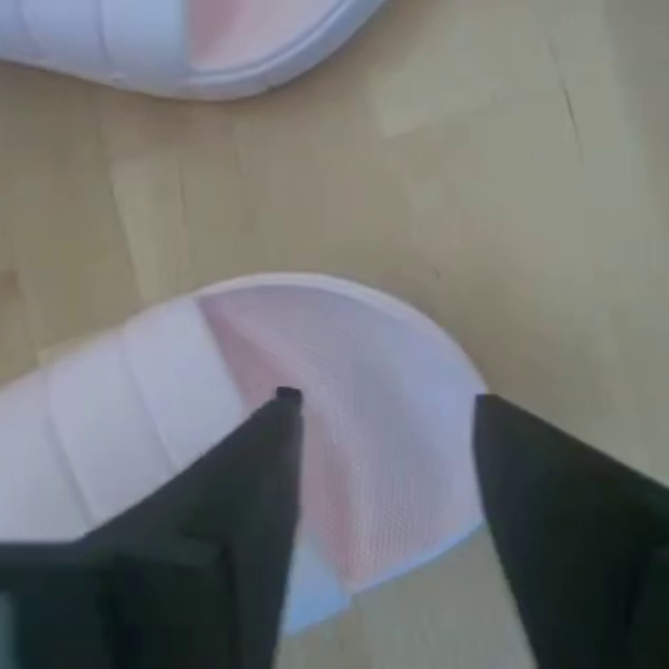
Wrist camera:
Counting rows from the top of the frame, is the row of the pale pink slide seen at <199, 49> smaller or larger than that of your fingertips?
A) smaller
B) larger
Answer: A)
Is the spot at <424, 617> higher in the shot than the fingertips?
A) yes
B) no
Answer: B)
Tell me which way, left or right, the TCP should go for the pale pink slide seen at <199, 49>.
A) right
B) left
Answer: B)
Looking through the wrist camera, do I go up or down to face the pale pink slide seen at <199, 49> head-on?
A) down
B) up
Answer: B)
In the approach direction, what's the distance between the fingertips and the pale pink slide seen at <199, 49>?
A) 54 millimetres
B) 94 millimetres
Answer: B)
